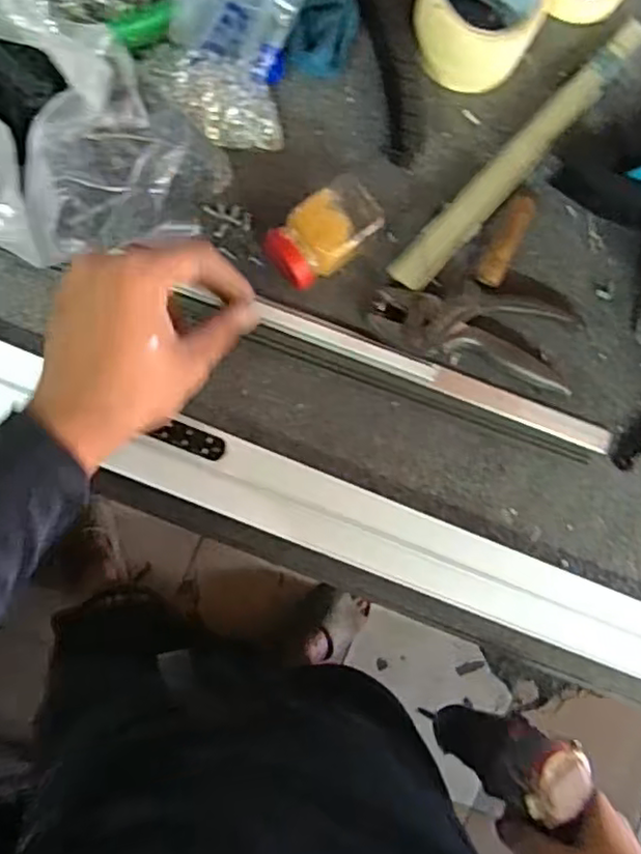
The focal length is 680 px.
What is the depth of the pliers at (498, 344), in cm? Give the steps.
Opposite edges: (366, 318), (556, 370)
True size parallel to the image plane ≈ 16.2 cm
Size in pixels = sqrt((556 - 366)^2 + (370 - 318)^2) = 197 px
Depth = focal length * true size / size in pixels = 680 * 16.2 / 197 = 55.9 cm
